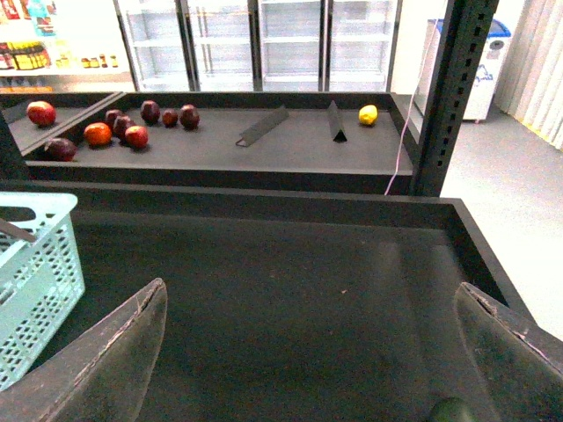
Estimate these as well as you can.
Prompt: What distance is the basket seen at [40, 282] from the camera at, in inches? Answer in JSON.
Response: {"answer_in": 20.0}

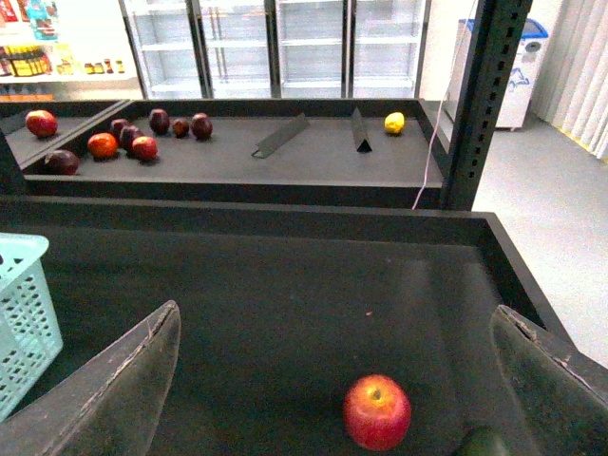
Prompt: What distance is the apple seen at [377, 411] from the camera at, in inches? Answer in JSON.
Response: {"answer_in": 16.8}

